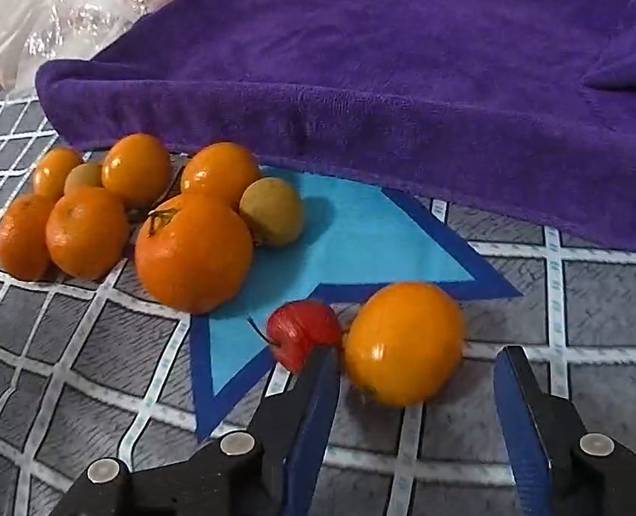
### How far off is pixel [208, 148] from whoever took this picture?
approximately 17.9 centimeters

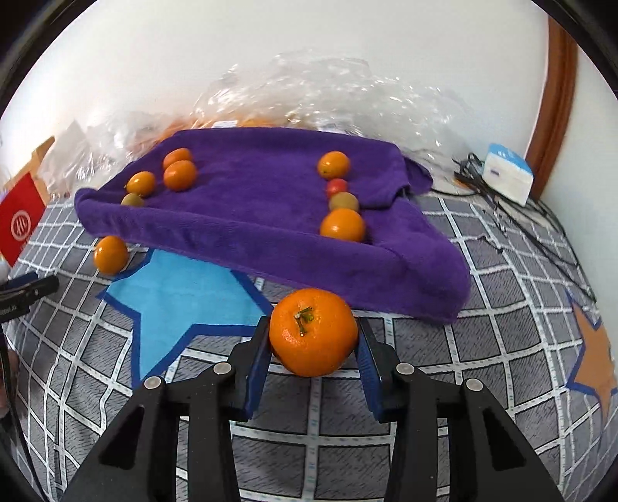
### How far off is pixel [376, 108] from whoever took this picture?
approximately 30.7 centimeters

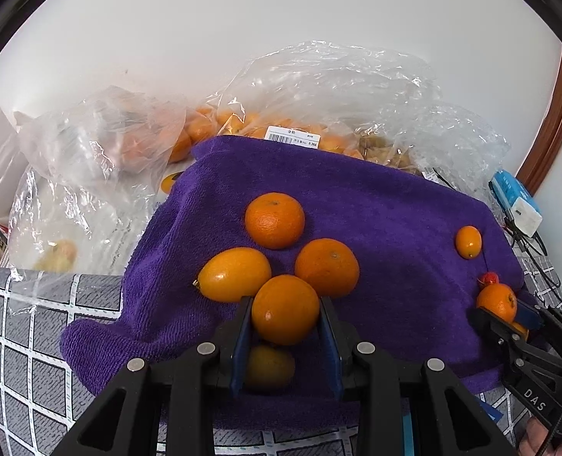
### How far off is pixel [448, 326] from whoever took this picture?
approximately 13.9 centimeters

